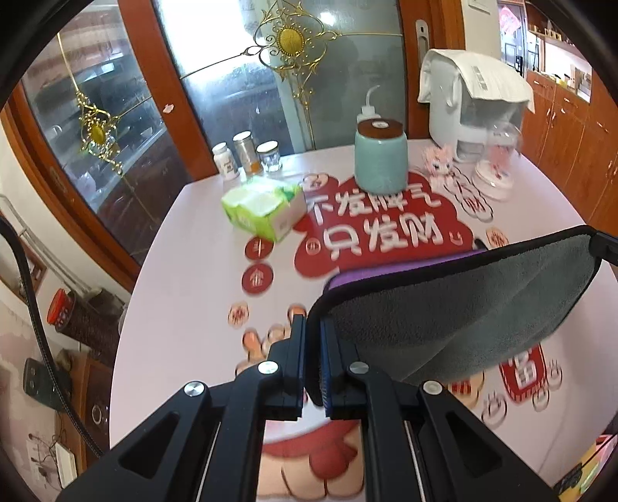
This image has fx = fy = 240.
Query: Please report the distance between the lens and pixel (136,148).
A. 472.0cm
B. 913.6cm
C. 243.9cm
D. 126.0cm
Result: D
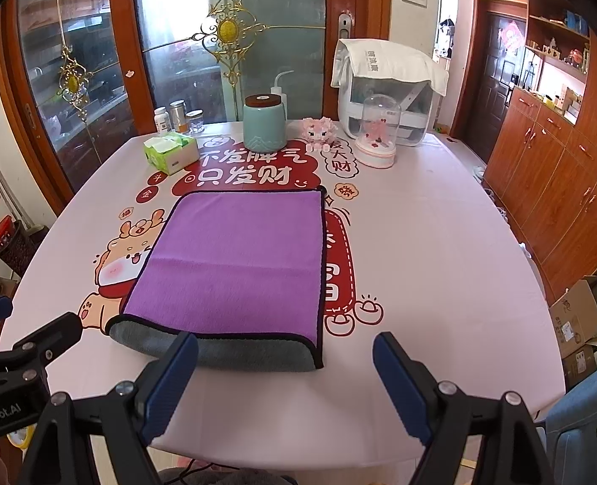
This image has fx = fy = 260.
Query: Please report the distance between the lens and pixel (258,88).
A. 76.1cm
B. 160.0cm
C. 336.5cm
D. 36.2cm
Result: A
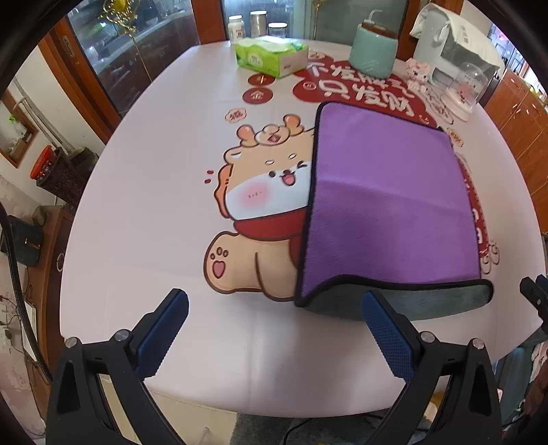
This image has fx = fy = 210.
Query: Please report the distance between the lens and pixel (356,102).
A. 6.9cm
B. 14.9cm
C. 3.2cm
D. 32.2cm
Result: D
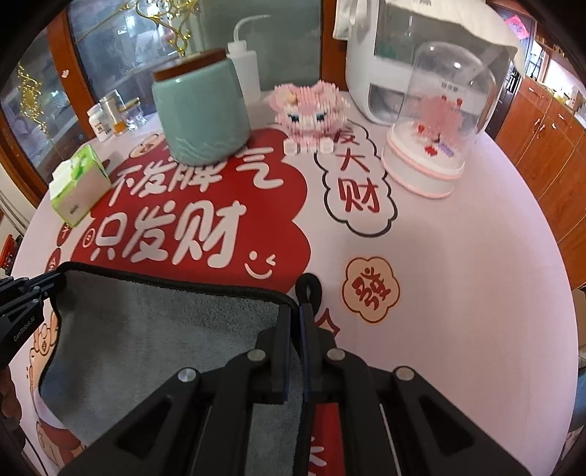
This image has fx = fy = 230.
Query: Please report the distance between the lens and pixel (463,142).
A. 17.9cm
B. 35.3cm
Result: A
